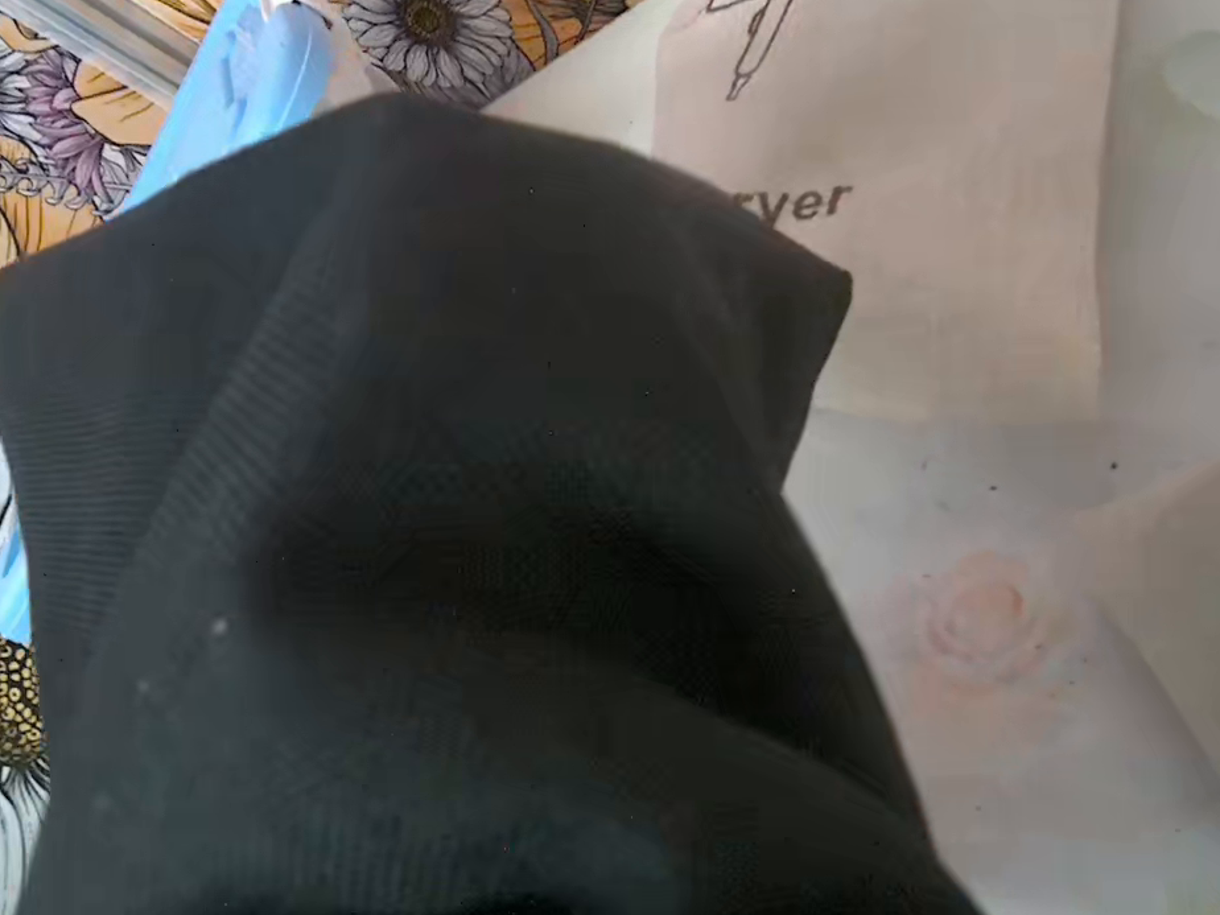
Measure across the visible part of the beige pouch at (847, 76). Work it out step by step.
True size ~ 13.6 cm
Opposite edges: (656, 64), (1107, 93)
Size in pixels = sqrt((1107 - 656)**2 + (93 - 64)**2) = 452 px
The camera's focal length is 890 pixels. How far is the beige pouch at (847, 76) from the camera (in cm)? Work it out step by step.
Distance = focal length * true size / size in pixels = 890 * 13.6 / 452 = 26.8 cm
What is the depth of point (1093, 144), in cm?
23.6
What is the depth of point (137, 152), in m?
0.68
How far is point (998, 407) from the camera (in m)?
0.23
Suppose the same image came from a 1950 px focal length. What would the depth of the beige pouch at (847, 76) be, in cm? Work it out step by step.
Distance = focal length * true size / size in pixels = 1950 * 13.6 / 452 = 58.7 cm
